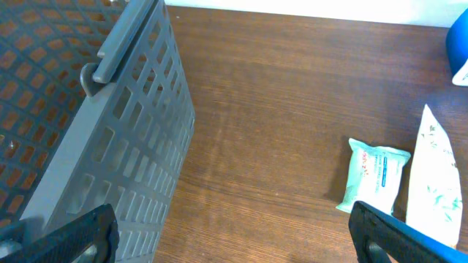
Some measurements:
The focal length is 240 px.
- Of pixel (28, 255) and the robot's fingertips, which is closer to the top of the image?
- The robot's fingertips.
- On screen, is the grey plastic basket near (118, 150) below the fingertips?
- Nope.
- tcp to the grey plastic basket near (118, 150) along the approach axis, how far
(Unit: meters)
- 0.098 metres.
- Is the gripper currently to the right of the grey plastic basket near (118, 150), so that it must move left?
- Yep
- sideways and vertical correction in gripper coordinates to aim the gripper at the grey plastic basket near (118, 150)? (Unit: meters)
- Left: 0.096 metres / down: 0.028 metres.
